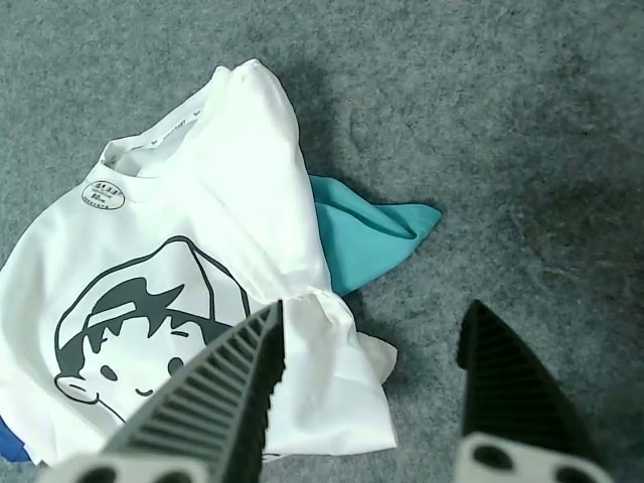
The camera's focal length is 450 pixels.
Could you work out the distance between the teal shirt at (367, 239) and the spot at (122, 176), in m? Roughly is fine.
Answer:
0.18m.
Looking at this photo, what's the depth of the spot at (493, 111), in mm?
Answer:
284mm.
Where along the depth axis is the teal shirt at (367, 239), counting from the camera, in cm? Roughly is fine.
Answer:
28cm.
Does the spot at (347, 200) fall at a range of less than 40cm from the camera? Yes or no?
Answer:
Yes.
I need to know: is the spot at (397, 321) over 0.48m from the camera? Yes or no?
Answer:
No.
